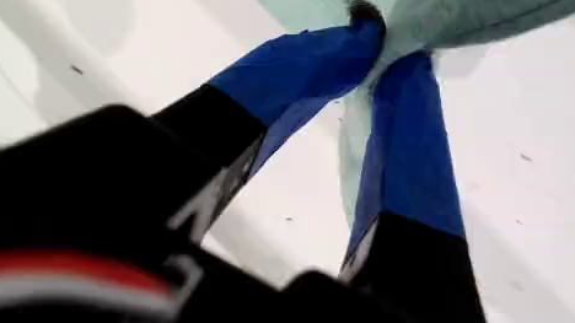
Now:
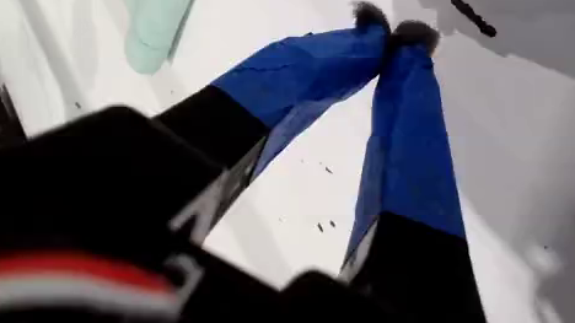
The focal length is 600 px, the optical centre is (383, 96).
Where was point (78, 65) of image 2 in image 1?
[153, 38]
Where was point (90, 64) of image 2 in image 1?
[181, 40]
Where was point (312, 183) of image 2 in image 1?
out of view
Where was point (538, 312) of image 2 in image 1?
out of view
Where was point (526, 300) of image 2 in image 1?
out of view
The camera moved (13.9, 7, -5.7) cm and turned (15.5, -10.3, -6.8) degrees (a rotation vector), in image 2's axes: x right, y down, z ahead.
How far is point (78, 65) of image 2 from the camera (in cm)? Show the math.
Match in image 1: (153, 38)
Lens distortion: small
Without the rotation = (153, 38) rotated by (-15.5, 10.3, 6.8) degrees = (268, 181)
Parallax in x = 268 - 78 = 190 px
Pixels from centre = 268 - 383 = -115 px
Depth = (focal length * move right - pixels from centre * move ahead) / parallax = (600 * 13.9 - (-115) * (-5.7)) / 190 = (8340 - 655.5) / 190 = 7684.5 / 190 = 40.4 cm
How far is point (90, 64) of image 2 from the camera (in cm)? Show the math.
Match in image 1: (181, 40)
Lens distortion: small
Without the rotation = (181, 40) rotated by (-15.5, 10.3, 6.8) degrees = (293, 186)
Parallax in x = 293 - 90 = 203 px
Pixels from centre = 293 - 383 = -90 px
Depth = (focal length * move right - pixels from centre * move ahead) / parallax = (600 * 13.9 - (-90) * (-5.7)) / 203 = (8340 - 513) / 203 = 7827 / 203 = 38.6 cm
